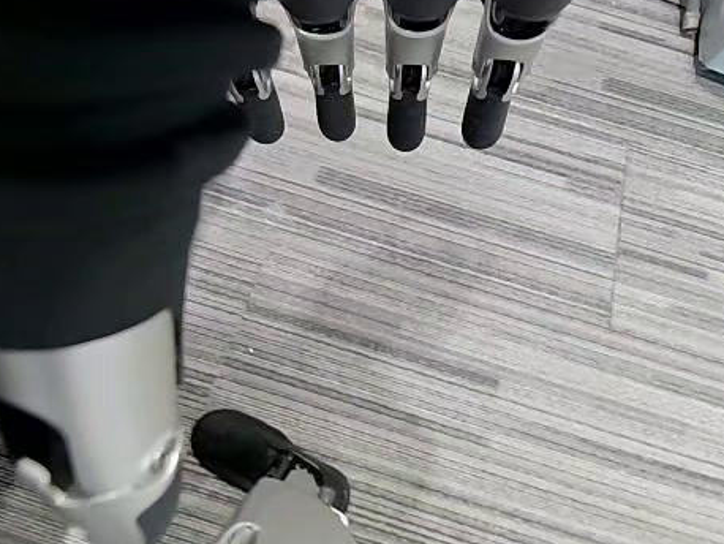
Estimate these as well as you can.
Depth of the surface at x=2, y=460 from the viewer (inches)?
About 20.8 in.

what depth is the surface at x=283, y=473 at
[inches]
About 19.7 in.

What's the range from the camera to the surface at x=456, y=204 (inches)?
About 26.8 in.

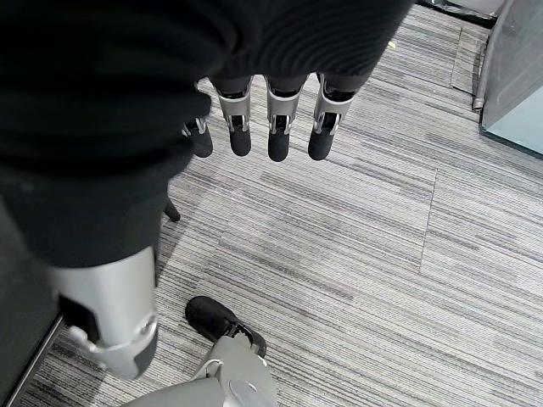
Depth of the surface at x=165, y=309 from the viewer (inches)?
About 22.0 in.

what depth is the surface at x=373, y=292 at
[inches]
About 23.1 in.

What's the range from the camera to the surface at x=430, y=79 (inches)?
About 32.8 in.

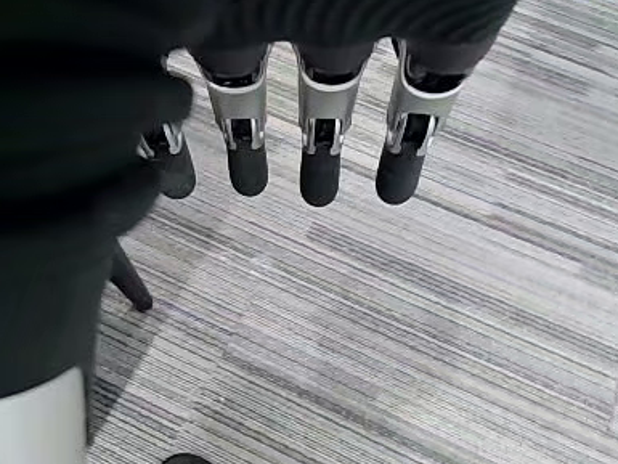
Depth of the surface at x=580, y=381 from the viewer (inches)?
About 23.9 in.

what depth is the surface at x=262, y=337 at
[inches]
About 23.9 in.

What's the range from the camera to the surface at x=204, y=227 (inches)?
About 26.8 in.

